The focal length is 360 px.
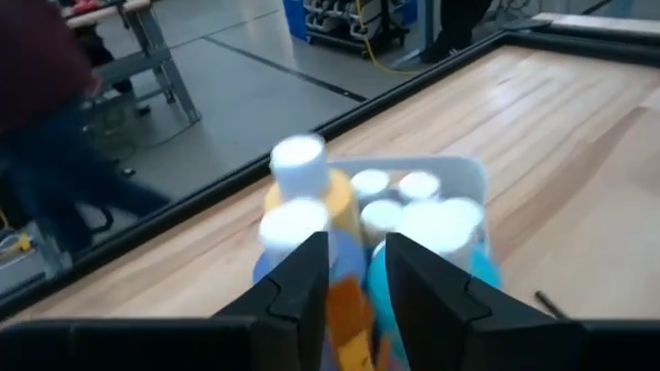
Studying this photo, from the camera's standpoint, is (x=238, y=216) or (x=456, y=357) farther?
(x=238, y=216)

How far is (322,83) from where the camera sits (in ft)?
9.23

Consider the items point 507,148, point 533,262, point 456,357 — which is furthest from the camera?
point 507,148

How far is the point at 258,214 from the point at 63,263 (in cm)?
20.0

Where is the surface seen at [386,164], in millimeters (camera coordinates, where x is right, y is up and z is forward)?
(48, 17, 307)

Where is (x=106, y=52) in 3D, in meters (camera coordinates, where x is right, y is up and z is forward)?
(-1.482, 0.879, 2.351)

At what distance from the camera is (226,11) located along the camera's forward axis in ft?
16.69

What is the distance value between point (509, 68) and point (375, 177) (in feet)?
1.49

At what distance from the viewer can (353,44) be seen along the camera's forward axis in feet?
10.10

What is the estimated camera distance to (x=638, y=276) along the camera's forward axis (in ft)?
0.89

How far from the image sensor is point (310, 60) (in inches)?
127.91

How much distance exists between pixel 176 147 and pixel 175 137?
0.519ft

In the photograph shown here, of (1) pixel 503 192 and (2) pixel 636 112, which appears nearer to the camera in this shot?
(1) pixel 503 192

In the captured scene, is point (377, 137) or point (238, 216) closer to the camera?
point (238, 216)

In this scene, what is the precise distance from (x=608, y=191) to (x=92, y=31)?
282.3 centimetres

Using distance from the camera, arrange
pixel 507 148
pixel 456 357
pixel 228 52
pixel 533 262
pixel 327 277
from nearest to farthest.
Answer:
pixel 456 357, pixel 327 277, pixel 533 262, pixel 507 148, pixel 228 52

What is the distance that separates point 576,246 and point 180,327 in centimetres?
34.8

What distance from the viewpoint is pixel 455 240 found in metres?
0.12

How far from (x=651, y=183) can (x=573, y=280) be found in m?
0.15

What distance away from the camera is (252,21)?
183.38 inches

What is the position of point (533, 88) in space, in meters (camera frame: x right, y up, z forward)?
(0.292, 0.139, 0.515)

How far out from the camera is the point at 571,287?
0.27 meters

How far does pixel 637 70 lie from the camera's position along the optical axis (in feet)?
1.65
